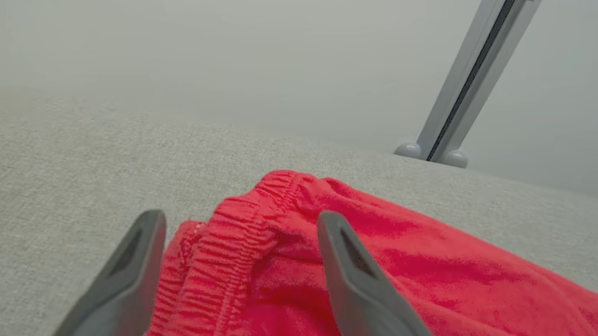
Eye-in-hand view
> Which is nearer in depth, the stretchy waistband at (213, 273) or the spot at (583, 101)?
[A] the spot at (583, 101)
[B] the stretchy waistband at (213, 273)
[B] the stretchy waistband at (213, 273)
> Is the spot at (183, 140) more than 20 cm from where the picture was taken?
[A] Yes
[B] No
[A] Yes
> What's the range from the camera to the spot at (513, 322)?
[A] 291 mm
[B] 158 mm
[B] 158 mm
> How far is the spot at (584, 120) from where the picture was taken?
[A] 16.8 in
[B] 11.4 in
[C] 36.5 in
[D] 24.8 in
[D] 24.8 in
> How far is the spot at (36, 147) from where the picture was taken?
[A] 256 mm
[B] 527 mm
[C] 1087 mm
[A] 256 mm
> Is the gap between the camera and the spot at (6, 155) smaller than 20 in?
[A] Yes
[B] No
[A] Yes
